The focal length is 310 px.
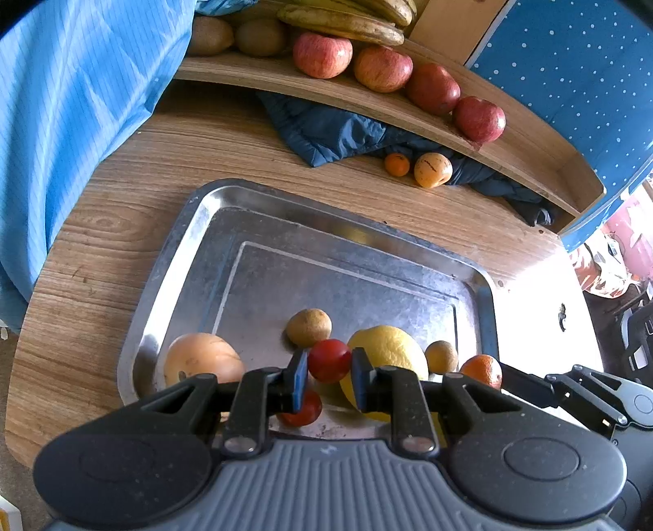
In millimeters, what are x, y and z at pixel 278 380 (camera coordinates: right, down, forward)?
(-18, 35, 102)

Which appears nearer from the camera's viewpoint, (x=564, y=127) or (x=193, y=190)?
(x=193, y=190)

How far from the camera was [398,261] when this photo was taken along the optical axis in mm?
269

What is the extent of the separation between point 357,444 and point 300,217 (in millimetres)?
212

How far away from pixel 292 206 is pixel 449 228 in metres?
0.19

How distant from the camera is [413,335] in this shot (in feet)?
0.79

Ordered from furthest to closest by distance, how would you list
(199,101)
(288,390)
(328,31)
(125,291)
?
(199,101) > (328,31) > (125,291) > (288,390)

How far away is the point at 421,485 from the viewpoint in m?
0.05

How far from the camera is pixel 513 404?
7.0 cm

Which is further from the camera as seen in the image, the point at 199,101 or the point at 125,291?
the point at 199,101

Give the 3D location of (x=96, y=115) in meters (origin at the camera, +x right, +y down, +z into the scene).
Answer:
(-0.191, -0.137, 0.163)

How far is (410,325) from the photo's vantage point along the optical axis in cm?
24.4

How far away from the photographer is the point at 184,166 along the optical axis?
9.73 inches

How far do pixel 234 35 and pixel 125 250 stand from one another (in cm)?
25.8

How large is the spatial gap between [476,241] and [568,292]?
0.21m

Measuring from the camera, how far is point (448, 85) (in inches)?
10.90

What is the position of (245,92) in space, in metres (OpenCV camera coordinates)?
(-0.109, -0.247, 0.327)

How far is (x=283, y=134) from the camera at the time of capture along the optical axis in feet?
0.98

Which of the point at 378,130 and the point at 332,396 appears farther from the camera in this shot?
the point at 378,130

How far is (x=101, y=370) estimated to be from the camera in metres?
0.15

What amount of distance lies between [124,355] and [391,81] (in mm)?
352

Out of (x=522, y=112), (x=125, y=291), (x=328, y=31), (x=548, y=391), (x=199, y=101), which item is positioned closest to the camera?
(x=548, y=391)

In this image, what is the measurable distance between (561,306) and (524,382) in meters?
0.28
